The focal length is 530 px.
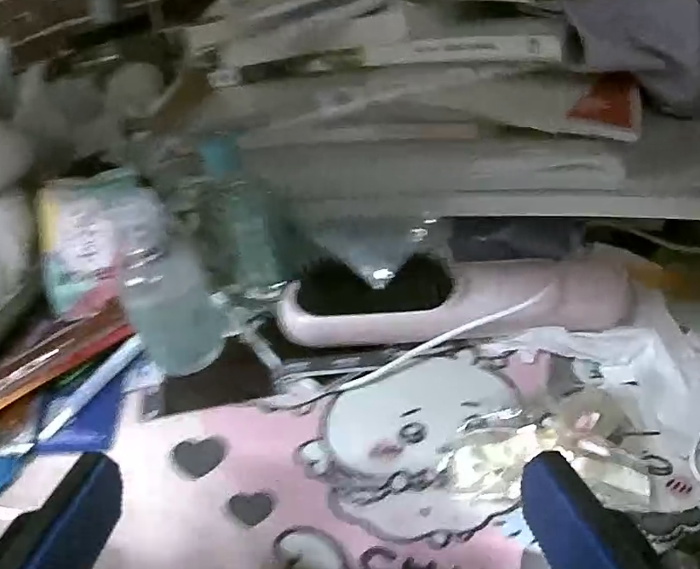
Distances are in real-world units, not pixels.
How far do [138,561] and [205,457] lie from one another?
6.4 centimetres

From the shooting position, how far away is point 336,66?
323 mm

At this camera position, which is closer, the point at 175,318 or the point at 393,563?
the point at 393,563

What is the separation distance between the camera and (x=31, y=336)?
311mm

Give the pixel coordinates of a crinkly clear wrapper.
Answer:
(496, 456)

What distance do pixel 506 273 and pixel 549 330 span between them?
0.039 metres

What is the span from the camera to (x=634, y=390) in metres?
0.239

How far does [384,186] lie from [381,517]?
0.174m

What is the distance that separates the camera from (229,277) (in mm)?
322

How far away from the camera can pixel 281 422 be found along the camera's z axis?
0.257m

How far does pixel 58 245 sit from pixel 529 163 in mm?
290

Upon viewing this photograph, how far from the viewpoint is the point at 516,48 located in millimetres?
262

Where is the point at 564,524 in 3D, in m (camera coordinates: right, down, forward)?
(0.044, 0.047, 0.090)

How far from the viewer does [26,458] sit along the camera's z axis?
0.807 ft

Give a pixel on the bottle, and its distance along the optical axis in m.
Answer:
(172,312), 0.259 m

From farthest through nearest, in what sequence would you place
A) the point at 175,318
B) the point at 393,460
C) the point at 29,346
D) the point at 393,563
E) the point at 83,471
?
the point at 29,346, the point at 175,318, the point at 393,460, the point at 393,563, the point at 83,471

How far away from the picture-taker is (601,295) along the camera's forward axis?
0.265 meters

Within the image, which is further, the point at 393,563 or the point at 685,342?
the point at 685,342

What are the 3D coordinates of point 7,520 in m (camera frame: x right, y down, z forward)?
(-0.182, 0.124, 0.213)
